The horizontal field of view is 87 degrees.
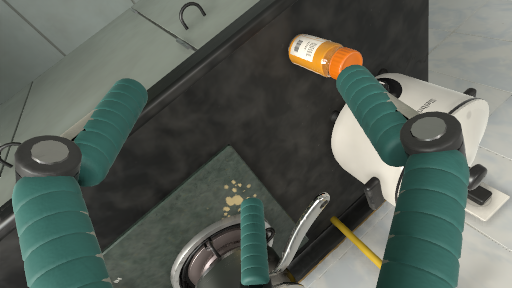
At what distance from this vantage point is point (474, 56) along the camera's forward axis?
0.88 m

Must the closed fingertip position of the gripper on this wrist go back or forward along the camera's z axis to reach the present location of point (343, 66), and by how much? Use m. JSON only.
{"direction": "forward", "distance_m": 0.185}

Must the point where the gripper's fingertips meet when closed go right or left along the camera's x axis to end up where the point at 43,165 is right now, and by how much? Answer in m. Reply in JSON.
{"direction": "left", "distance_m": 0.047}

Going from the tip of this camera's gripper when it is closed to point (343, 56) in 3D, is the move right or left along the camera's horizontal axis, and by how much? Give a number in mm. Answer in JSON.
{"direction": "right", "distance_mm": 106}

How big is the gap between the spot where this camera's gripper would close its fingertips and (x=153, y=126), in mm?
248

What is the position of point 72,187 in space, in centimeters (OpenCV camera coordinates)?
(-4.6, 1.1, 6.8)

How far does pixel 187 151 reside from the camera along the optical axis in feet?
1.26

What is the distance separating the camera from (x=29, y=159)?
0.215 feet

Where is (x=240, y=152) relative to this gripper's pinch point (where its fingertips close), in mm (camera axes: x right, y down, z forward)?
(-20, 17, 307)

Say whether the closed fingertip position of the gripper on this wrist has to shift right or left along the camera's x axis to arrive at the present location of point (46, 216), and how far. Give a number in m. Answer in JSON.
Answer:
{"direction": "left", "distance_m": 0.042}

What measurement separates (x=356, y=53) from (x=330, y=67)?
0.03 m

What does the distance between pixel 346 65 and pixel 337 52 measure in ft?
0.06

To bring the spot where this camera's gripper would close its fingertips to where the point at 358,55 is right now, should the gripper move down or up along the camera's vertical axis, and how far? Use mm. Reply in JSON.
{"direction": "up", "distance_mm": 101}

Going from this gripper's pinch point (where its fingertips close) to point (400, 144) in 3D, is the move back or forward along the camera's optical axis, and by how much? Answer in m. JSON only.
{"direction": "back", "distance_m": 0.054}

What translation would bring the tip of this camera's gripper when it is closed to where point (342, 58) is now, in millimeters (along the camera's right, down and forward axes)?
(104, -96, 182)

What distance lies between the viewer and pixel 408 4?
46.9cm

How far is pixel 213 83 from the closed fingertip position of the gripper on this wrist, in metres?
0.24

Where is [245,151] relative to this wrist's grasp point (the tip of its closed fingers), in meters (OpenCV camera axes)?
(-0.012, 0.015, 0.312)

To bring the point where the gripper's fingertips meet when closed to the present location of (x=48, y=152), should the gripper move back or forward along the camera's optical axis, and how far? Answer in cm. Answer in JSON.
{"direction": "back", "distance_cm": 6.1}

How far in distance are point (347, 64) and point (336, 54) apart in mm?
18
